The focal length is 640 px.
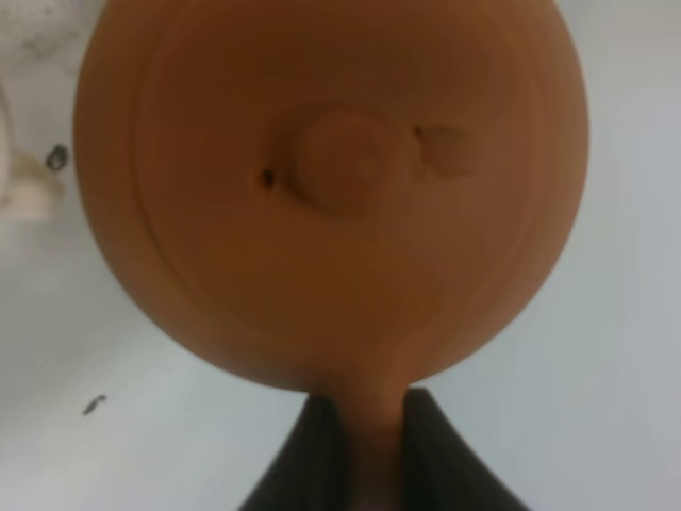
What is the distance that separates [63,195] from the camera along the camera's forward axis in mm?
172

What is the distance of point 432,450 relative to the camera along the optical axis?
0.092 m

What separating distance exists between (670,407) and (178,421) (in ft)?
0.933

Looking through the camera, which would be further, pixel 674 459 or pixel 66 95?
pixel 674 459

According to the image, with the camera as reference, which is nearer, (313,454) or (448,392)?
(313,454)

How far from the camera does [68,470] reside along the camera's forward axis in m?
0.242

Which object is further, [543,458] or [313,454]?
[543,458]

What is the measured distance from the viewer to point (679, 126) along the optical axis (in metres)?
0.313

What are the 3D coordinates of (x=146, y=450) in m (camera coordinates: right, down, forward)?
(-0.084, 0.084, 0.284)

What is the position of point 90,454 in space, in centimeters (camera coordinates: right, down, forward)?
(-9.5, 7.5, 24.9)

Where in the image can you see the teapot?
(331, 192)

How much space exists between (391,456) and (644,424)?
0.332m

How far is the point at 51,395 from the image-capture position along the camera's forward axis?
8.35 inches

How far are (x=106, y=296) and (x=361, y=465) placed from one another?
13.2cm

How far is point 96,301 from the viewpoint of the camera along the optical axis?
20.6 cm

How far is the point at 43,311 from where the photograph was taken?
0.622 feet

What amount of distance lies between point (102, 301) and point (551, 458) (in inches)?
11.62

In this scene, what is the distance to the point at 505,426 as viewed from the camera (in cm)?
39.2
